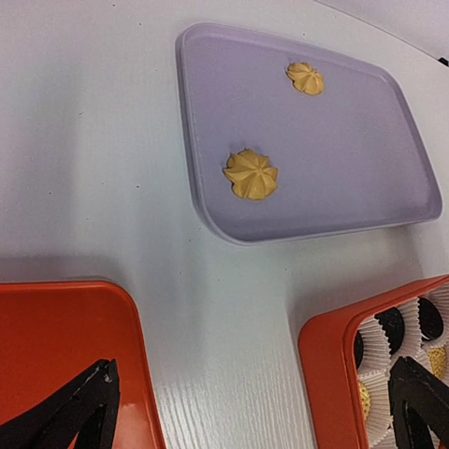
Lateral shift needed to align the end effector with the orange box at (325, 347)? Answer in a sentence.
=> It's 0.048 meters to the right.
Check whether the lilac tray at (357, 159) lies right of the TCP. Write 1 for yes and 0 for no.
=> 1
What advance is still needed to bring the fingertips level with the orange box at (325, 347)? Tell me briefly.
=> Around 0.085 meters forward.
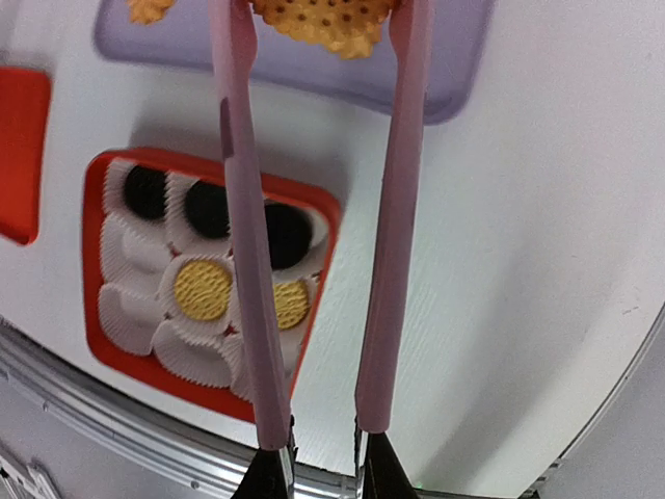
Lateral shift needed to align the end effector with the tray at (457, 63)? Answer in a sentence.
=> It's 0.095 meters to the right.
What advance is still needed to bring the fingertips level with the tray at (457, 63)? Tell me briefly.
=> Around 0.188 meters forward.
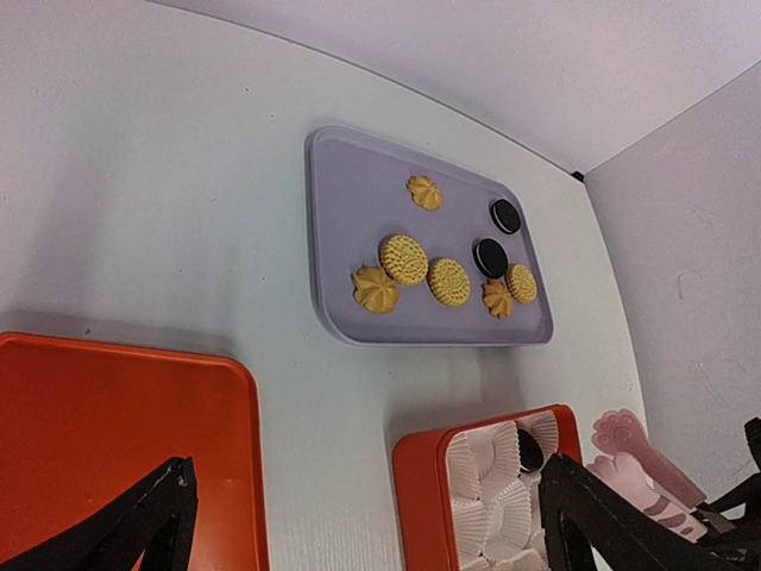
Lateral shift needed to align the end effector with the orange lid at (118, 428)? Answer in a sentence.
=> It's 0.152 meters to the left.
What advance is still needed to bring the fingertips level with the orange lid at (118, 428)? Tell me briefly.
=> Around 0.081 meters forward.
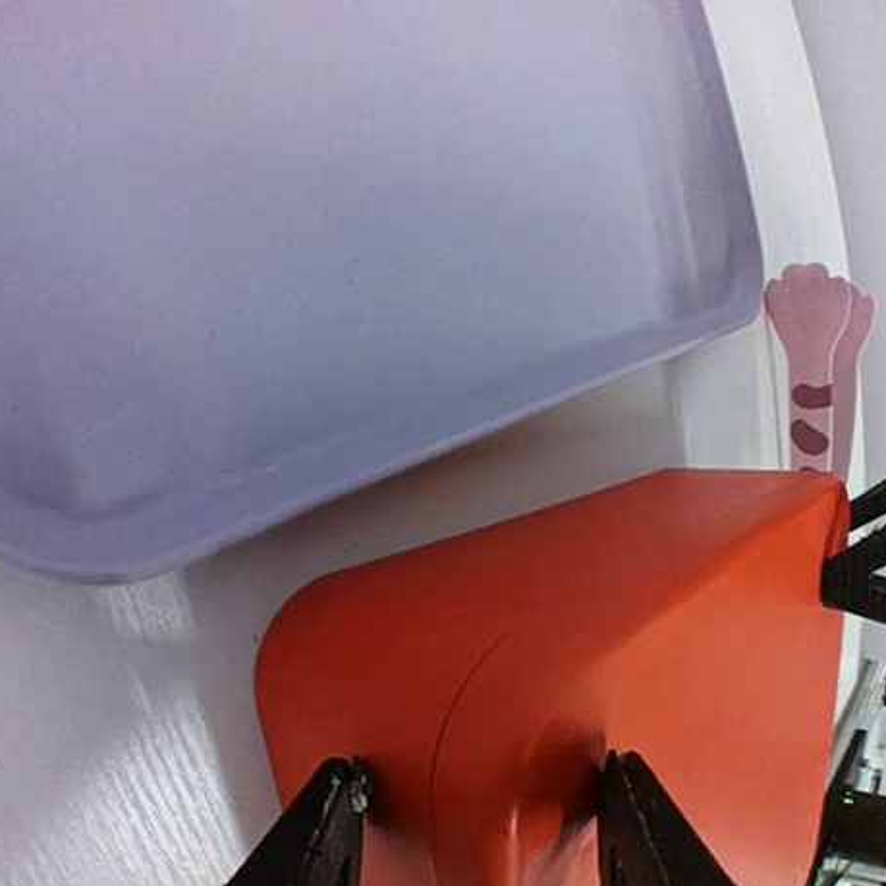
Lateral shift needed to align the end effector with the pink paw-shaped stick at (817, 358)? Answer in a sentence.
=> It's 0.173 meters to the right.
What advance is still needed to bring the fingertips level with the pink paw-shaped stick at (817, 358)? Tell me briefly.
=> Around 0.236 meters forward.
